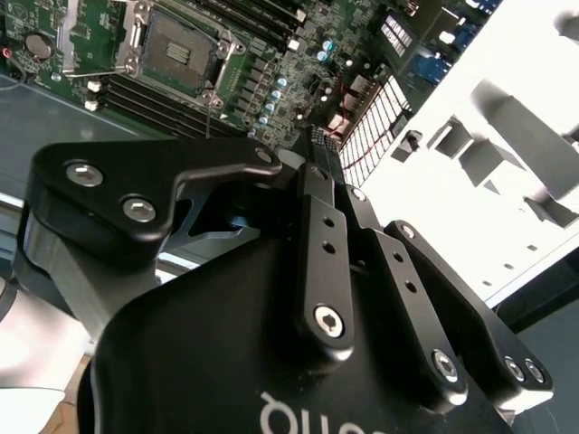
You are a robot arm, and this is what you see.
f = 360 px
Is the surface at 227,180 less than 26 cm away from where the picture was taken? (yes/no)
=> yes
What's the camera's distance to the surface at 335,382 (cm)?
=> 6.7
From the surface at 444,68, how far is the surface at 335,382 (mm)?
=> 188
